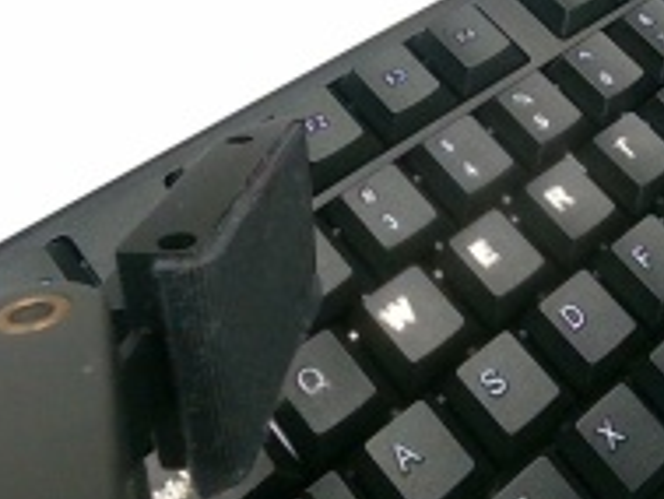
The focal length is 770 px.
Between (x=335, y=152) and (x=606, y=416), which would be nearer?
(x=606, y=416)

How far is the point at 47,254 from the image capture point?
137 millimetres

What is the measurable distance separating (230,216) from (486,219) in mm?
63

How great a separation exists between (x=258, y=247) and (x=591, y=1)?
0.109 meters

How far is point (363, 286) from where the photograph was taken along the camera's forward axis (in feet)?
0.445

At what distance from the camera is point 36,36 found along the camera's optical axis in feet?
0.601

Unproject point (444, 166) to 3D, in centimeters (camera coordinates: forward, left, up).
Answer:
(14.1, -2.1, 1.5)

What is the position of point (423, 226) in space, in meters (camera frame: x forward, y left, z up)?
(0.136, -0.017, 0.004)

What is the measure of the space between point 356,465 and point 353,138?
0.194ft

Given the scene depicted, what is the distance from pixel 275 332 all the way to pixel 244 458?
0.053 ft

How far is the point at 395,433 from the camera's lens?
0.120 meters

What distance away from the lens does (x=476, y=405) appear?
0.400ft

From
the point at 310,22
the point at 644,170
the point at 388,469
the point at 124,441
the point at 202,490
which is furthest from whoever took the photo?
the point at 310,22

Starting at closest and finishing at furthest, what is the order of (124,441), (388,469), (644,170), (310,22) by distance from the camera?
(124,441) < (388,469) < (644,170) < (310,22)

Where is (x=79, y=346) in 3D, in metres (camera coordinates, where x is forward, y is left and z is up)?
(0.076, 0.023, -0.009)

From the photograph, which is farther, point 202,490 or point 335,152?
point 335,152

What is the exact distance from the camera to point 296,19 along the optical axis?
0.608 ft

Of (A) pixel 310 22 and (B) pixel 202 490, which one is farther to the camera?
(A) pixel 310 22

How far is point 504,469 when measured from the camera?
4.74 inches

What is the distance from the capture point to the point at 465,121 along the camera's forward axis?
146mm

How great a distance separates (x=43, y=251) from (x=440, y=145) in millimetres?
71

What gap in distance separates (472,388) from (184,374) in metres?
0.057

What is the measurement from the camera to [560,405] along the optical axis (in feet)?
0.401
